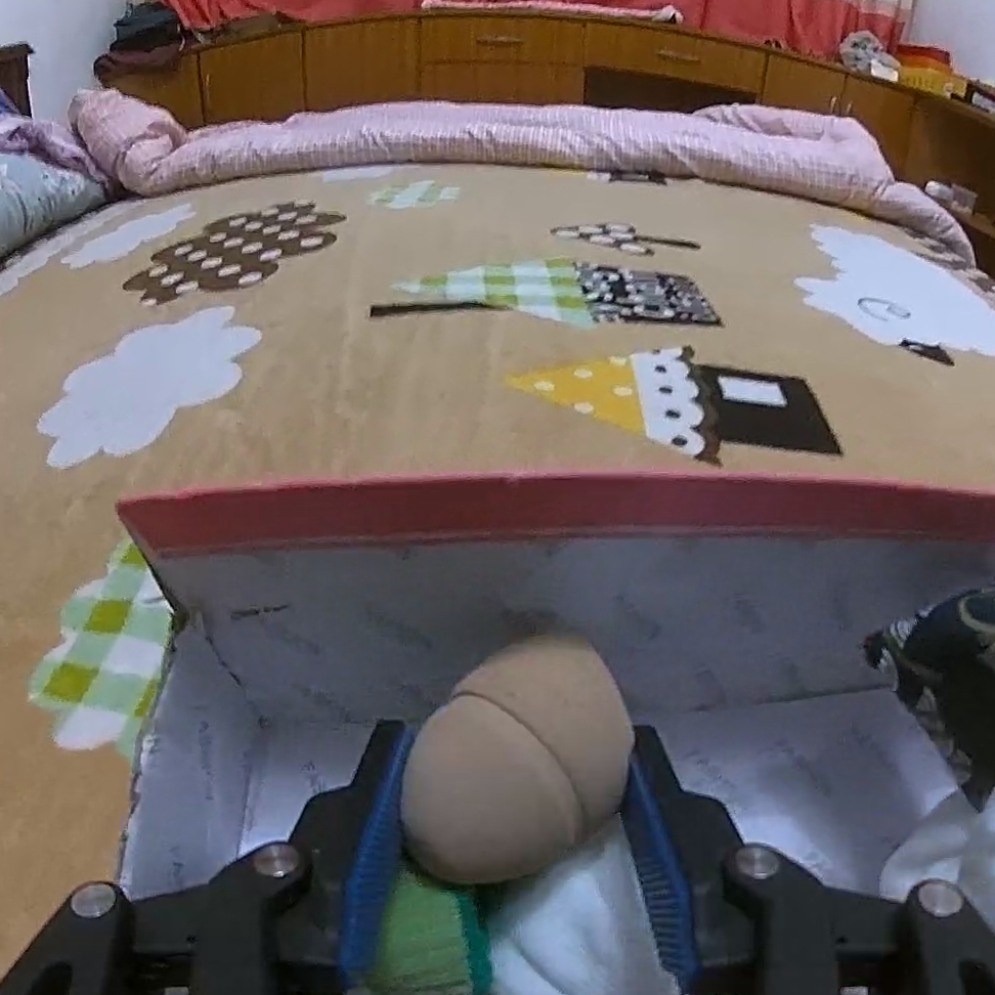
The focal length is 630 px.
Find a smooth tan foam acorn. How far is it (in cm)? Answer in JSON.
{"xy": [517, 769], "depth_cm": 10.2}
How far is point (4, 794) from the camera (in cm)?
15.1
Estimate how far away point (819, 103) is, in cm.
143.8
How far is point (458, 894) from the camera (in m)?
0.105
